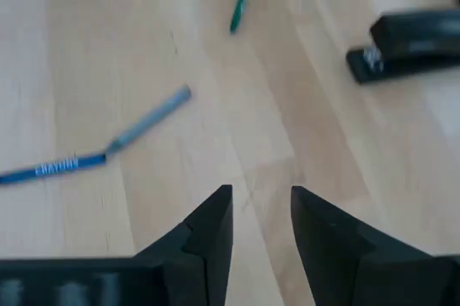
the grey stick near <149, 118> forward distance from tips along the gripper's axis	0.13 m
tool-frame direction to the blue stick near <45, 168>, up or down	down
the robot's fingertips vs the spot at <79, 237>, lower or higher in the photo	higher
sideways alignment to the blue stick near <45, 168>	left 0.16 m
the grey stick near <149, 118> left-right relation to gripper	left
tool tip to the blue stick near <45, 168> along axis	0.10 m
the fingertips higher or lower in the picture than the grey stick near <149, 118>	lower
